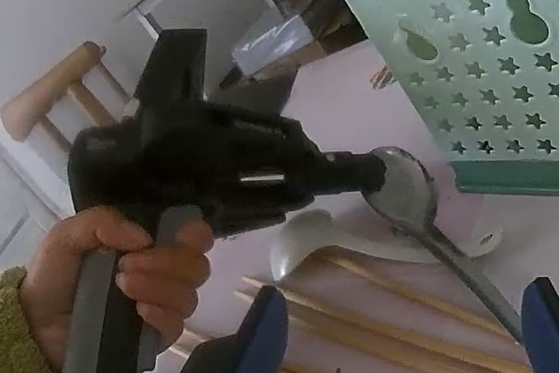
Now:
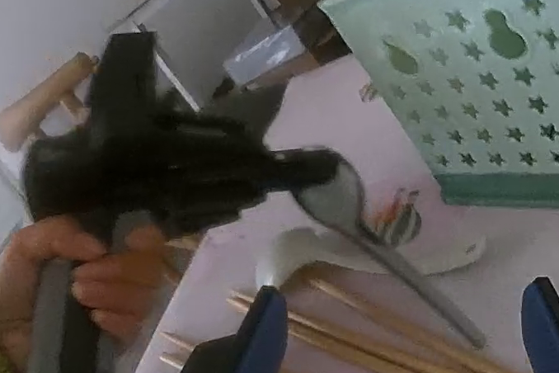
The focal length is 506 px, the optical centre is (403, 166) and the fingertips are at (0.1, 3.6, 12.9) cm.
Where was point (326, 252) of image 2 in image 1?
[342, 237]
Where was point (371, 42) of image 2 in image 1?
[388, 27]
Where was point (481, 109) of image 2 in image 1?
[500, 95]
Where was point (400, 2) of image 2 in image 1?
out of view
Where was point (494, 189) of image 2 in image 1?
[511, 177]
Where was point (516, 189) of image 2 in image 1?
[534, 177]
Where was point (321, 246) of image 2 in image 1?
[338, 231]
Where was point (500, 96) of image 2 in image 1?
[520, 82]
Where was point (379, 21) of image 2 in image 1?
[397, 5]
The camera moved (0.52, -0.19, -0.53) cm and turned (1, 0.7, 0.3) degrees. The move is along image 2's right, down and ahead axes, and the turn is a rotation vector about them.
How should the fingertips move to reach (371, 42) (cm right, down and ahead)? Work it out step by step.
Match in image 1: (388, 27)
Lens distortion: small
Corrected for the turn = (388, 27) rotated by (-1, -0.7, -0.3) degrees = (381, 36)
Shift in x = 381 - 371 = 10 px
Pixels from centre = 381 - 403 = -22 px
Depth = (focal length * move right - pixels from centre * move ahead) / shift = (506 * 0.52 - (-22) * (-0.53)) / 10 = (263.12 - 11.66) / 10 = 251.46 / 10 = 25.1 cm
Right of the camera = (x - centre x) * depth / focal length = (371 - 403) * 25.1 / 506 = -1.6 cm
Down from the camera = (y - centre y) * depth / focal length = (42 - 166) * 25.1 / 506 = -6.2 cm
Offset = (right, down, depth) - fingertips = (-1.6, -6.2, 25.1) - (0.1, 3.6, 12.9) = (-1.7, -9.8, 12.2) cm
Between the fingers? no
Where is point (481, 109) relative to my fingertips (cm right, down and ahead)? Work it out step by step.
Match in image 1: (500, 95)
Lens distortion: too large to triangulate
Depth by eye ≈ 25.6 cm
Right of the camera = (x - centre x) * depth / focal length = (481 - 403) * 25.6 / 506 = 3.9 cm
Down from the camera = (y - centre y) * depth / focal length = (109 - 166) * 25.6 / 506 = -2.9 cm
Offset = (right, down, depth) - fingertips = (3.9, -2.9, 25.6) - (0.1, 3.6, 12.9) = (3.8, -6.5, 12.7) cm
Between the fingers? no
